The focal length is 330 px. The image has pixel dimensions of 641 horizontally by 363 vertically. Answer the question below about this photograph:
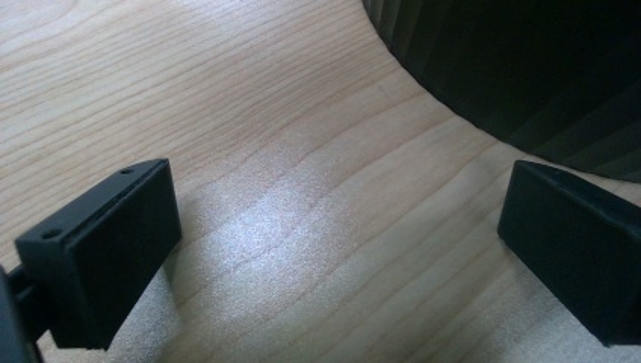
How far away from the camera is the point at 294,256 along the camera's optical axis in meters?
0.09

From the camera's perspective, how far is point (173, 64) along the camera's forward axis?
117 mm

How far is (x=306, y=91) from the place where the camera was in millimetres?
114

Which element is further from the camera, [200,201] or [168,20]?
[168,20]

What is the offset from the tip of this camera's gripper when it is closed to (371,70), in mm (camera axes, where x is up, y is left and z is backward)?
(47, -8, -6)

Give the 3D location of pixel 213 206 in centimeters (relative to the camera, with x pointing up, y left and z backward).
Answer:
(-0.8, 3.1, -9.7)

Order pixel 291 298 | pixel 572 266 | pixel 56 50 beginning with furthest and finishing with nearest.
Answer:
1. pixel 56 50
2. pixel 291 298
3. pixel 572 266

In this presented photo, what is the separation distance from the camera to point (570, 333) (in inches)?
3.39

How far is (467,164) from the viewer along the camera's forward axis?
0.343ft

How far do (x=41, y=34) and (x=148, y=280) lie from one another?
113 mm

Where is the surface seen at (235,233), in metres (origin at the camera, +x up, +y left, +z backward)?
(-0.015, 0.024, -0.094)

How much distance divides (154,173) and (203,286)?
0.03m

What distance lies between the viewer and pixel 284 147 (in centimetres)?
10.5

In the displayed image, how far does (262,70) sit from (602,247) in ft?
0.35

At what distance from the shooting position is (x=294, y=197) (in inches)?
3.90

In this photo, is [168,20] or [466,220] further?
[168,20]

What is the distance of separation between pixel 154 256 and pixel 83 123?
0.209 feet

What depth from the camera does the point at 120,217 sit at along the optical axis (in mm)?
63

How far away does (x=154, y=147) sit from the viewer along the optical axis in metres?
0.10

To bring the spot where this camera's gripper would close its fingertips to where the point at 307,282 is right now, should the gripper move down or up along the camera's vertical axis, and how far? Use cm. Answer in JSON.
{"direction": "down", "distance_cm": 2.1}

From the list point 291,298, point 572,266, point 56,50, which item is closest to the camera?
point 572,266

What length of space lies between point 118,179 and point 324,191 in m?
0.05

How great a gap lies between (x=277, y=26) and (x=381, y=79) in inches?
1.80

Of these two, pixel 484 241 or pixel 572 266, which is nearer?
pixel 572 266

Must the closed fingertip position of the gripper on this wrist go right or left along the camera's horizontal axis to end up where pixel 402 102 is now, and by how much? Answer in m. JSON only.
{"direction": "right", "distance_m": 0.018}

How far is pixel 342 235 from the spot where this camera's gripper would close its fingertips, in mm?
20

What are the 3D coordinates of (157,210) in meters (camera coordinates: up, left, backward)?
(-0.007, 0.037, -0.075)
